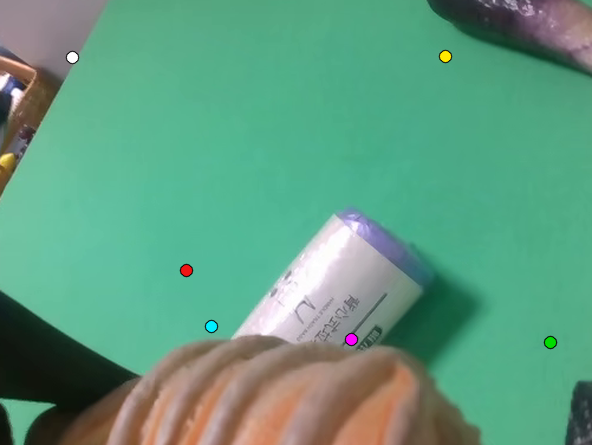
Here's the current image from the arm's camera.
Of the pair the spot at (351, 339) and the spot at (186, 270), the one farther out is the spot at (186, 270).
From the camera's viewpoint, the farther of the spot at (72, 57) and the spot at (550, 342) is the spot at (72, 57).
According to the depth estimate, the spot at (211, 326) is 49.8 centimeters from the camera.
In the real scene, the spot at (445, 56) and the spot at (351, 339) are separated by 21.9 centimeters, point to point.
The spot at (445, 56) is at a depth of 49.2 centimeters.
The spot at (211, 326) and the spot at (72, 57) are 75.6 centimeters apart.
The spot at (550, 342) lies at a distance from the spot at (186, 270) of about 27.8 centimeters.
